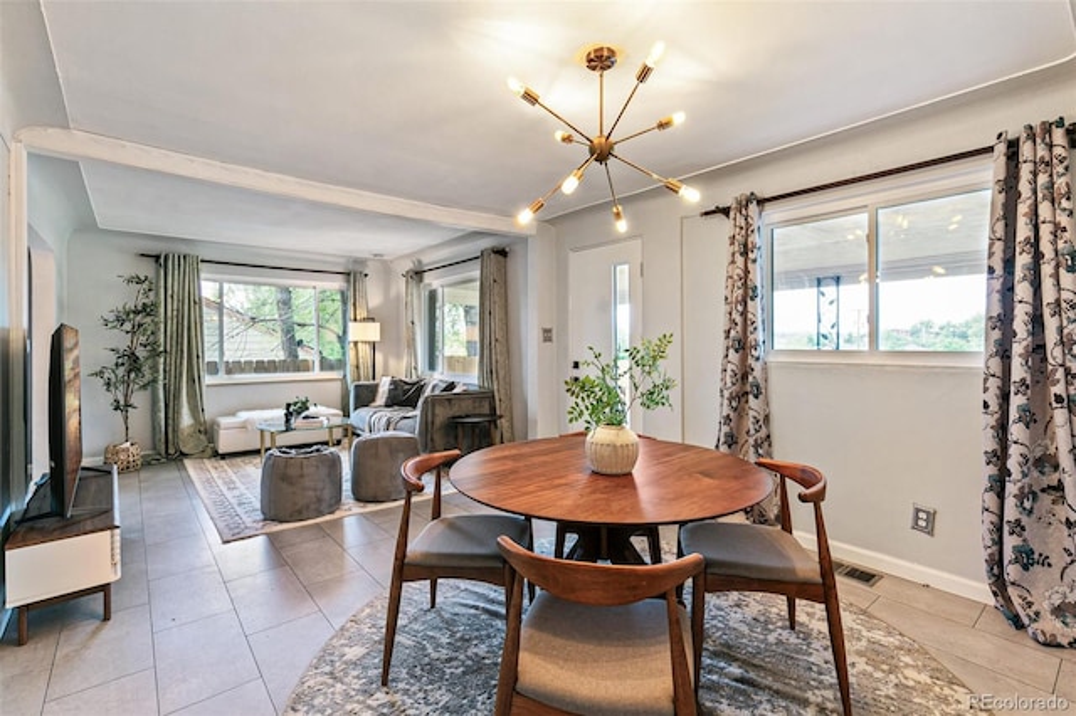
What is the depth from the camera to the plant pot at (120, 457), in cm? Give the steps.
Opposite edges: (103, 457), (142, 457)
Real span across the line of sight ≈ 37.8 cm
Span in the image = 142 - 103 = 39 px
Focal length ≈ 500 px
Distance = focal length · real span / span in the image = 500 · 37.8 / 39 = 484.6 cm
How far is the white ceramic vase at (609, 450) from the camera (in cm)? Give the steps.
Opposite edges: (585, 450), (640, 450)
Real span across the line of sight ≈ 20.9 cm
Span in the image = 640 - 585 = 55 px
Distance = focal length · real span / span in the image = 500 · 20.9 / 55 = 190.0 cm
